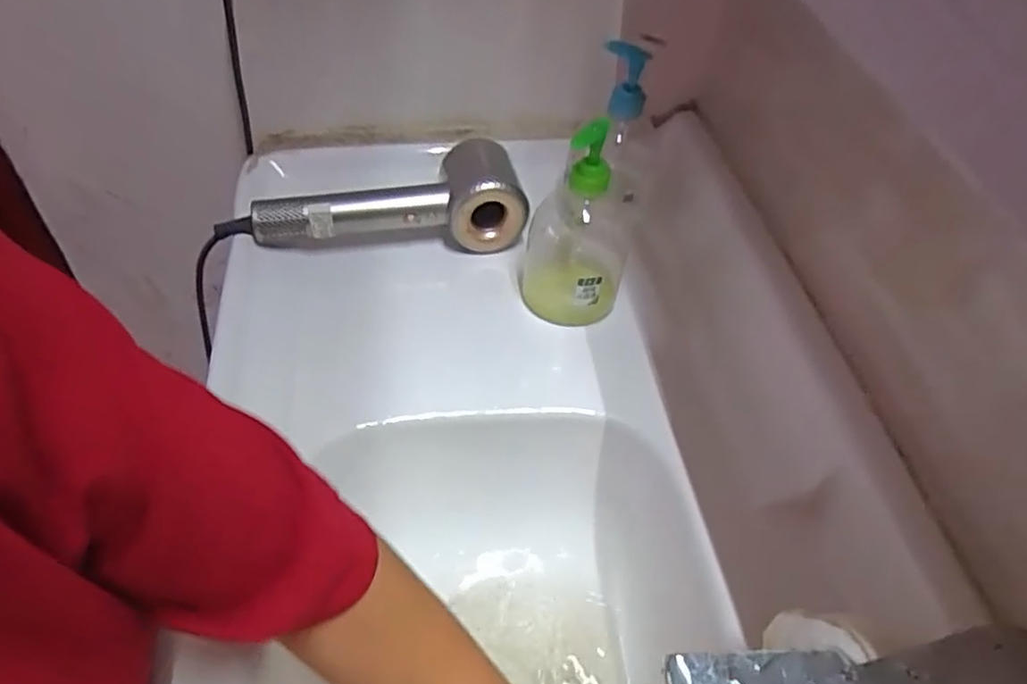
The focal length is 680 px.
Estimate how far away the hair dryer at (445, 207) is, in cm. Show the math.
Opposite edges: (251, 204), (529, 202)
Actual size: about 27.0 cm
Apparent size = sqrt((529 - 251)^2 + (204 - 202)^2) = 278 px
Depth = focal length * actual size / apparent size = 680 * 27.0 / 278 = 66.0 cm
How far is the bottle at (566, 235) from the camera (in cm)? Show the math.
Opposite edges: (604, 116), (557, 325)
Actual size: about 17.8 cm
Apparent size = sqrt((604 - 557)^2 + (325 - 116)^2) = 214 px
Depth = focal length * actual size / apparent size = 680 * 17.8 / 214 = 56.6 cm
